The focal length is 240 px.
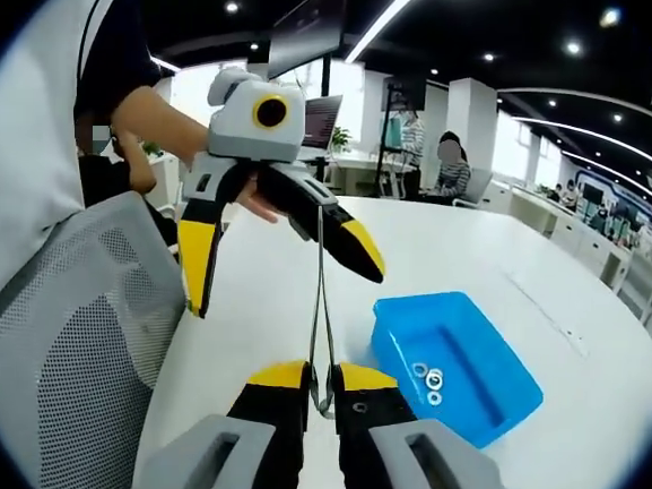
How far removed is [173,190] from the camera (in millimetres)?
2823

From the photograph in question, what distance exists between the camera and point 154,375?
18.0 cm

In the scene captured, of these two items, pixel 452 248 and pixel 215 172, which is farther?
pixel 452 248

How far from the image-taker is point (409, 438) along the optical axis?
4.8 centimetres

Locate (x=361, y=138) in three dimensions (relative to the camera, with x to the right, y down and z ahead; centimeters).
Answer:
(65.4, -198.5, 413.6)

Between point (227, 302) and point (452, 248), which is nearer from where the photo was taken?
point (227, 302)

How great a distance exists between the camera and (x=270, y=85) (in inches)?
5.78

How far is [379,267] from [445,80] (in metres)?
5.259

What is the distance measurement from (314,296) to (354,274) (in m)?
0.082

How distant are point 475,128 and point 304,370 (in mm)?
4648

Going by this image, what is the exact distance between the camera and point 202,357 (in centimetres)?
19.7

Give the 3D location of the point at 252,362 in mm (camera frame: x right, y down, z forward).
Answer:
(-71, 113, 202)

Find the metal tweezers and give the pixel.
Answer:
(320,307)

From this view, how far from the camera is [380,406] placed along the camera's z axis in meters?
0.067

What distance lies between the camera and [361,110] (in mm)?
3913

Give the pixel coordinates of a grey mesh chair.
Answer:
(86, 352)

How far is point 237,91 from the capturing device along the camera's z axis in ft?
0.452

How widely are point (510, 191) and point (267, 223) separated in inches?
123.93

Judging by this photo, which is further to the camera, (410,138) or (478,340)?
(410,138)
